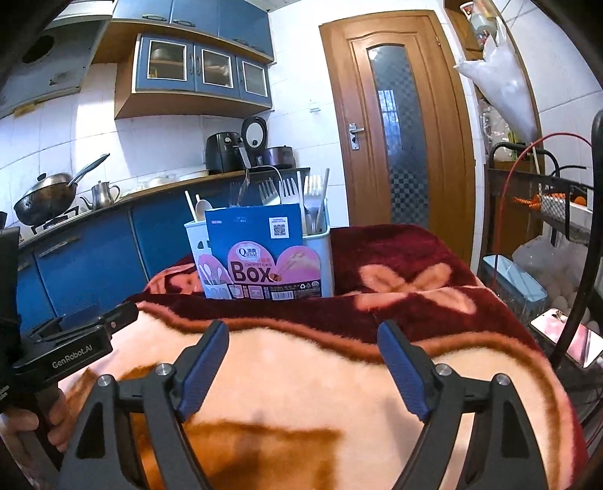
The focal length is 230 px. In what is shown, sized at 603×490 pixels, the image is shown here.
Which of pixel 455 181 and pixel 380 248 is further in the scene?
pixel 455 181

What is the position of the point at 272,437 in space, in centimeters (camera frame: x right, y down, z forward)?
(-1.9, 11.0, 11.4)

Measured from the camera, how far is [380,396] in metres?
0.134

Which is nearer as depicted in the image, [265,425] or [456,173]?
[265,425]

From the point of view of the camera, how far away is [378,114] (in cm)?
116.6

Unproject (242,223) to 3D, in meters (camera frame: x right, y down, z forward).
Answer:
(-0.067, -0.043, 0.254)

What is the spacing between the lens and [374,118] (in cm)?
118.9

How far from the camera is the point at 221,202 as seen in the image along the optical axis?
3.138 ft

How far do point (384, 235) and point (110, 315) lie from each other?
18.67 inches

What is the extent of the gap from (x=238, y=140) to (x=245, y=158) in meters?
0.153

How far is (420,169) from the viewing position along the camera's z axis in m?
1.202

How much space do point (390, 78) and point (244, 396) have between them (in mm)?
1633

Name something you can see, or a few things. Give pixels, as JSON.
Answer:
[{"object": "black wire rack", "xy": [547, 211]}]

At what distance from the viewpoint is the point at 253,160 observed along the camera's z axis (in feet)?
4.533

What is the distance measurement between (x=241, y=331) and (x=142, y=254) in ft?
2.149

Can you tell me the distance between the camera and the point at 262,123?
4.861ft

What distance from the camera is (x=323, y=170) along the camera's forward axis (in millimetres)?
1517

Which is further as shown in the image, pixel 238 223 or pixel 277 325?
pixel 238 223
